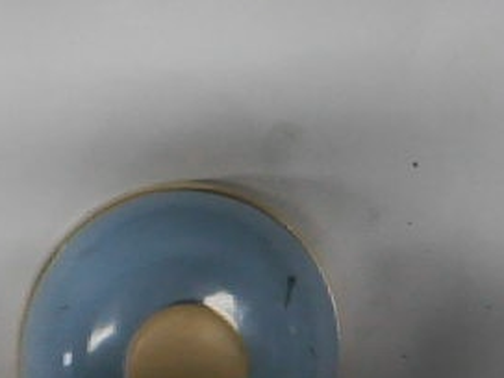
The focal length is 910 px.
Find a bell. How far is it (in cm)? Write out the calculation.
Position in the image: (178, 347)
Opposite edges: (21, 349), (336, 349)
Apparent size = 336 - 21 = 315 px
Real size ≈ 5.6 cm
Depth = focal length * real size / apparent size = 910 * 5.6 / 315 = 16.2 cm
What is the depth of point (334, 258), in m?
0.20
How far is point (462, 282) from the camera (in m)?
0.20
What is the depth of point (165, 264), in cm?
15.9
